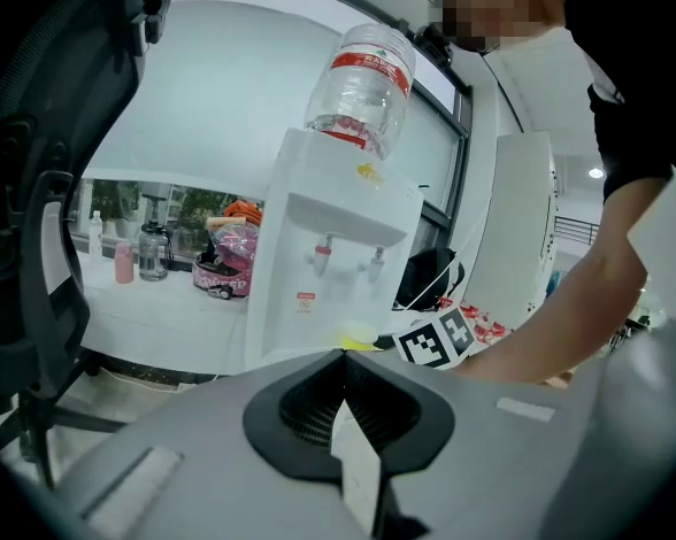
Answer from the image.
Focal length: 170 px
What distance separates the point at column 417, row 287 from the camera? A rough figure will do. Along the camera's viewing axis, the point at column 417, row 287 is 0.96 metres out.
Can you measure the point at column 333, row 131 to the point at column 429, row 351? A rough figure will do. Between the point at column 333, row 131 and the point at column 429, row 351, the distance is 0.39 metres.
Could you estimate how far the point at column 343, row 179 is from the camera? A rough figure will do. Relative to the camera, the point at column 343, row 179 sits at a depth of 0.24 metres.
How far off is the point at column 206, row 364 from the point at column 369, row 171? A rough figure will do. The point at column 369, row 171 and the point at column 206, row 364 sit about 0.54 metres from each other.
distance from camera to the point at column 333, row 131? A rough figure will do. The point at column 333, row 131 sits 0.28 metres from the camera.
